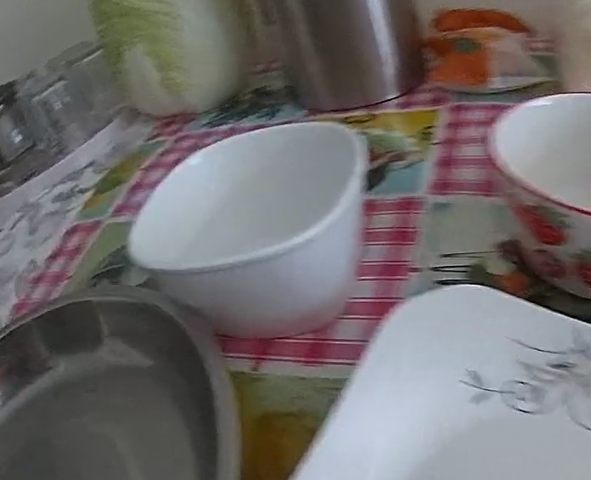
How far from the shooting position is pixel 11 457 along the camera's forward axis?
244mm

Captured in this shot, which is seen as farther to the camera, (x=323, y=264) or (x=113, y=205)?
(x=113, y=205)

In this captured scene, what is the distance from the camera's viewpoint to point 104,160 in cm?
51.5

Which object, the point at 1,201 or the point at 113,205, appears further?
the point at 1,201

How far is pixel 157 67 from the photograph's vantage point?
0.46 m

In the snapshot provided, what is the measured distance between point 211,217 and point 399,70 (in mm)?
221

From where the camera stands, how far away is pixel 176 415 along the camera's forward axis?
22.7 cm

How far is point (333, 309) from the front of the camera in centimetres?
24.0

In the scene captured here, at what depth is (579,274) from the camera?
0.640ft

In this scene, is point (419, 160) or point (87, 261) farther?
point (87, 261)

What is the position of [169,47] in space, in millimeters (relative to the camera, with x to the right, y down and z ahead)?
(-115, -179, 444)

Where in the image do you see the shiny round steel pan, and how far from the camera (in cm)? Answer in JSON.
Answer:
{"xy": [53, 460], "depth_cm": 23.2}

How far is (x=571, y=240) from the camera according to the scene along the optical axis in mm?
182

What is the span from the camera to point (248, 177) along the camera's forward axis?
294 mm

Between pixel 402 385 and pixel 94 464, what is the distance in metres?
0.15

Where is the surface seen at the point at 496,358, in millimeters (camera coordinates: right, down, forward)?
(75, 43, 182)

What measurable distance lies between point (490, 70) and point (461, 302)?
0.25 metres

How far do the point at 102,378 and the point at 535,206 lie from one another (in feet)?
0.75
